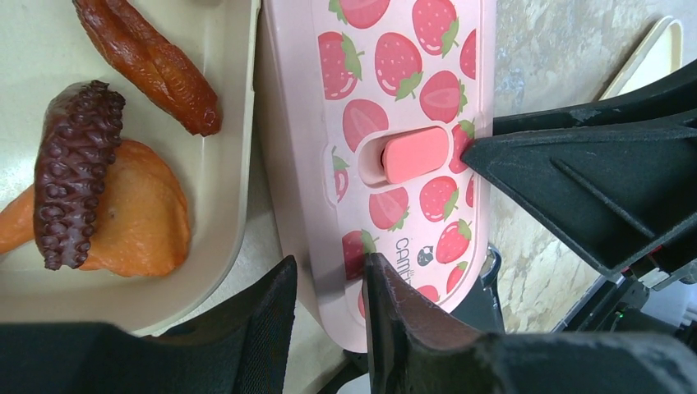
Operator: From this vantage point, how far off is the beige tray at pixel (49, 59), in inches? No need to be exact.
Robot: 5 inches
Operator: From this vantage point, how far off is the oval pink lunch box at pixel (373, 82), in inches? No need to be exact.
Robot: 5 inches
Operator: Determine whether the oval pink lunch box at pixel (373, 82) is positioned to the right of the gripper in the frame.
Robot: Yes
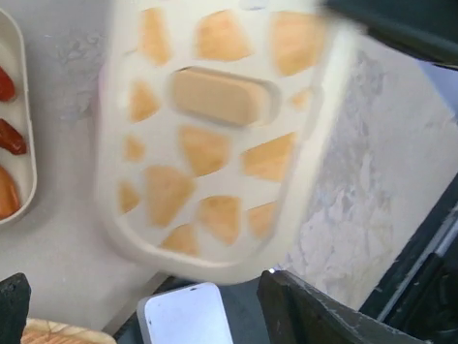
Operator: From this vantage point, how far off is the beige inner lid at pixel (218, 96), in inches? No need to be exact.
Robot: 7 inches
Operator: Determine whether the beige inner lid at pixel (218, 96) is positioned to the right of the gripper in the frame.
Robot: Yes
